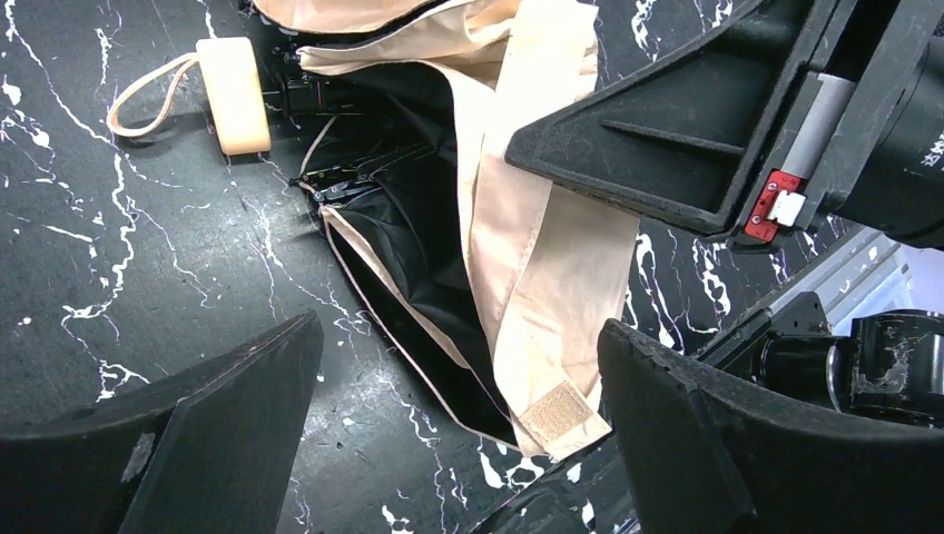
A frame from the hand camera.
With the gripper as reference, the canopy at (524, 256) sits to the right.
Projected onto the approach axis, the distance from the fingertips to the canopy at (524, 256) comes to 0.044m.
